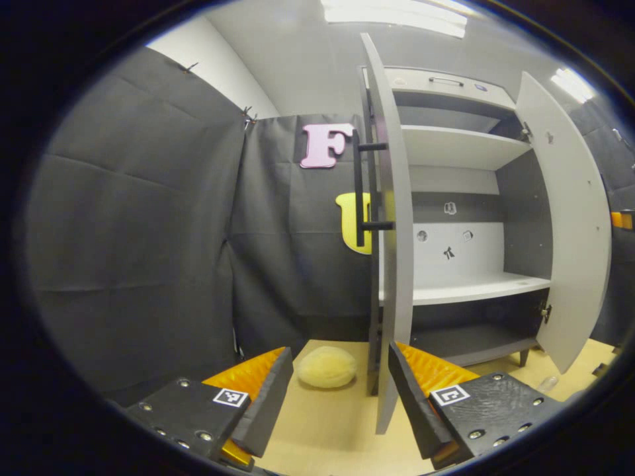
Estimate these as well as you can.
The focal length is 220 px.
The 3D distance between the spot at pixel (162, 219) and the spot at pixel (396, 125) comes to 0.793 meters.
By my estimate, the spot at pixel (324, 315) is 0.925 meters from the camera.
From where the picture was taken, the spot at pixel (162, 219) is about 0.625 meters away.
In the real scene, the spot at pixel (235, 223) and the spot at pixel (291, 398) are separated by 0.878 meters, point to point.
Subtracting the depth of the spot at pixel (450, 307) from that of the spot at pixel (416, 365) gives -0.476 meters.
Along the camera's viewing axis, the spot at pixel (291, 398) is 0.486 meters out.
